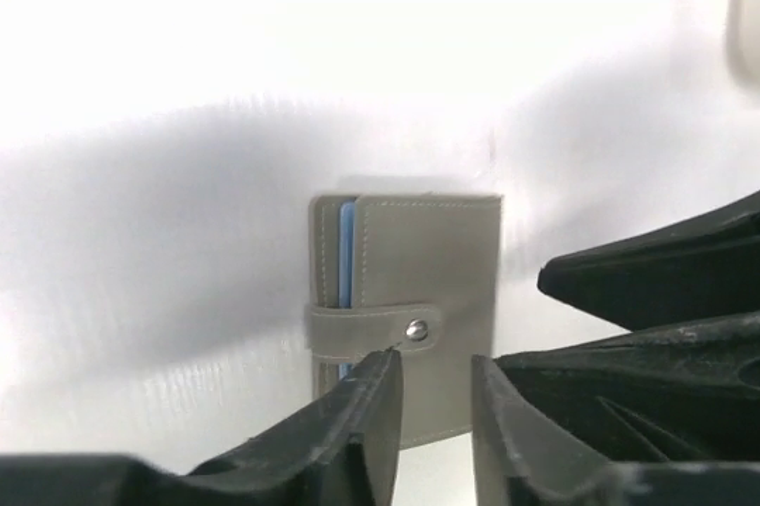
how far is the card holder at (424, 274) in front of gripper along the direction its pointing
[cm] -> 6.5 centimetres
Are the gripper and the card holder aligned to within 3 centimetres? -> No
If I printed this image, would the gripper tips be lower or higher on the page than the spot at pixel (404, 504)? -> Higher
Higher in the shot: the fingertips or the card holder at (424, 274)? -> The card holder at (424, 274)
